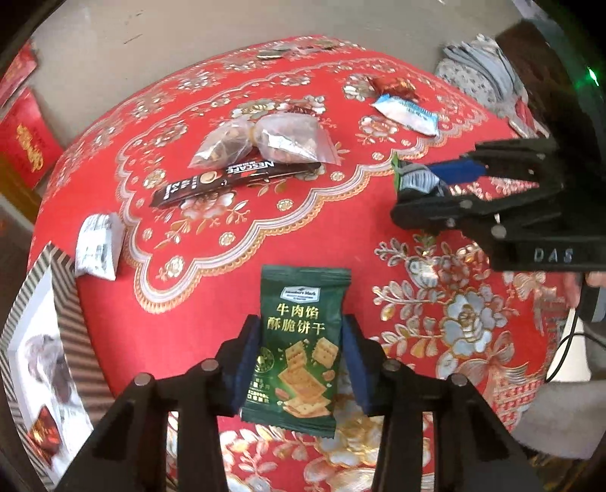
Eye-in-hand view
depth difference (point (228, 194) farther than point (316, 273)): 4.9 cm
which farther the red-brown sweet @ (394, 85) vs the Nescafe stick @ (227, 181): the red-brown sweet
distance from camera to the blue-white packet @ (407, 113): 20.1 cm
